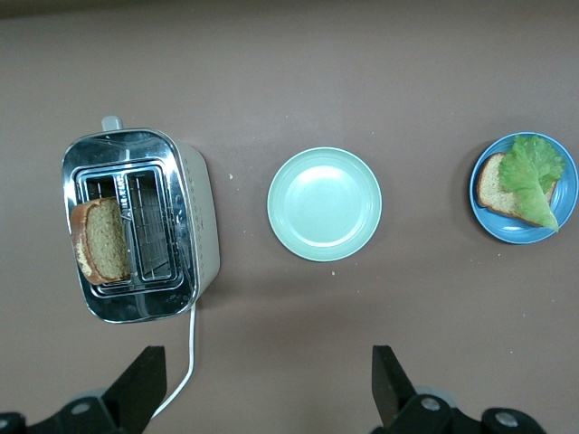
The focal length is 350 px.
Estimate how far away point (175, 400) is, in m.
0.651
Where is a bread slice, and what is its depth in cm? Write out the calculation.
Location: (99, 241)
Opposite edges: (92, 200), (106, 282)
Size in pixels = √((106 - 92)² + (282 - 200)²) = 83 px
Real size ≈ 10.0 cm
Distance = focal length × real size / size in pixels = 350 × 10.0 / 83 = 42.2 cm
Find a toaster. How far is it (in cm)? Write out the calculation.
Location: (157, 180)
Opposite edges: (128, 129), (155, 318)
Size in pixels = √((155 - 128)² + (318 - 129)²) = 191 px
Real size ≈ 24.2 cm
Distance = focal length × real size / size in pixels = 350 × 24.2 / 191 = 44.3 cm
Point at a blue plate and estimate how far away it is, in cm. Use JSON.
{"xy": [509, 230], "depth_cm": 63.2}
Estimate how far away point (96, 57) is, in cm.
59.8
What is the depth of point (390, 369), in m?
0.126
